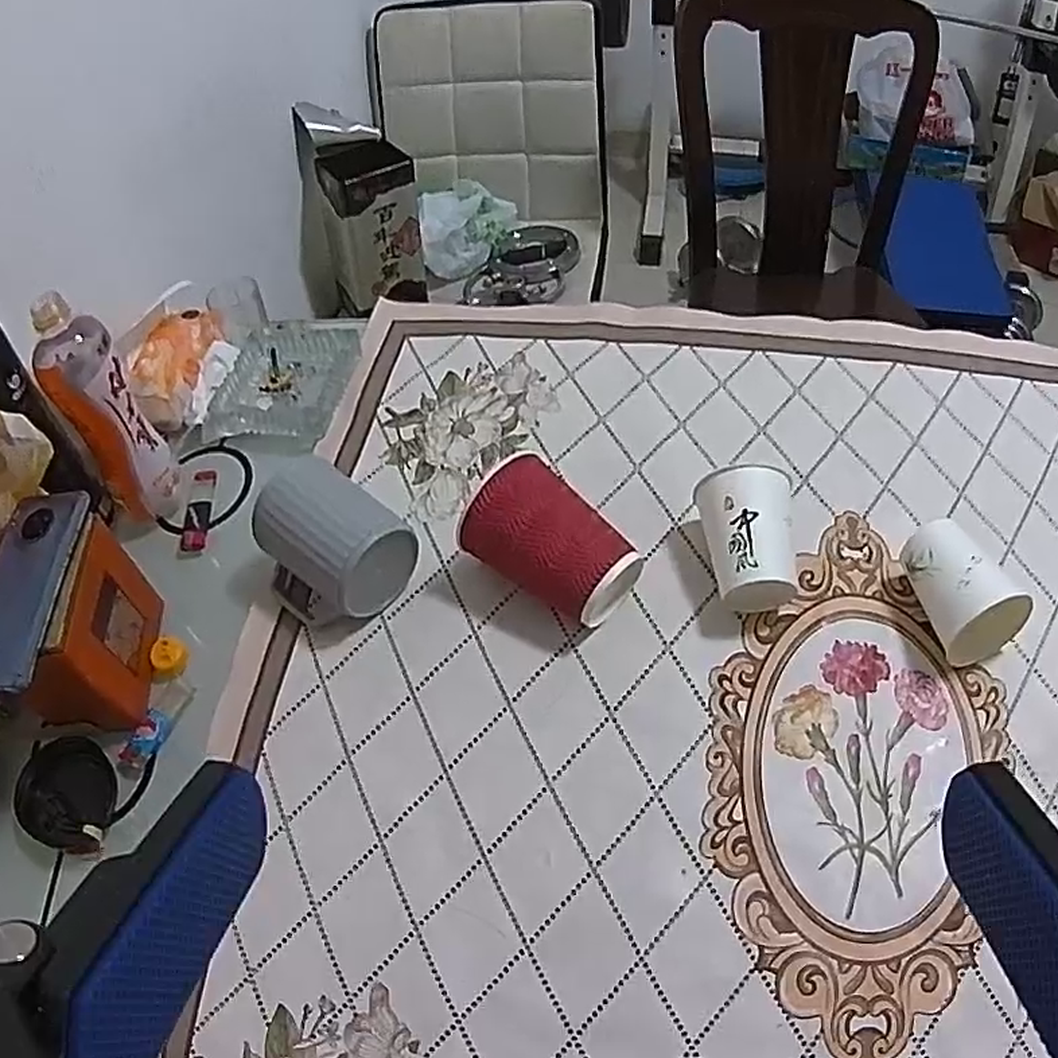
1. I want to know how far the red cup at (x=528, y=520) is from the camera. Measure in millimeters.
547
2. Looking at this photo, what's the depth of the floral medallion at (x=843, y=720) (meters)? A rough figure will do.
0.53
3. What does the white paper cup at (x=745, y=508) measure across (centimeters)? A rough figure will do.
6
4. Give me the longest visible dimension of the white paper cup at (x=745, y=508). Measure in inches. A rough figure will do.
4
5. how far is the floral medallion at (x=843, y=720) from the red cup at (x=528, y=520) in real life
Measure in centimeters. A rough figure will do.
25
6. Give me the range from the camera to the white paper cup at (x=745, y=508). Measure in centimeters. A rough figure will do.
56
